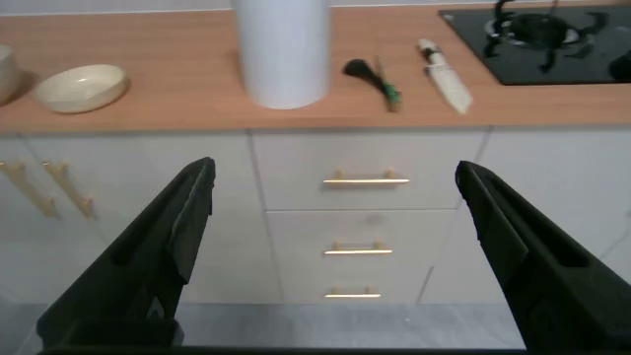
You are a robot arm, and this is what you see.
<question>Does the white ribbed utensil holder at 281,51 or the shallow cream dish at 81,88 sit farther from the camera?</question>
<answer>the shallow cream dish</answer>
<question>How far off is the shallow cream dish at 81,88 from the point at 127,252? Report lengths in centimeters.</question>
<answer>about 65.3 centimetres</answer>
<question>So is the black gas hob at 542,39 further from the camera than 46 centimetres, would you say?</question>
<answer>yes</answer>
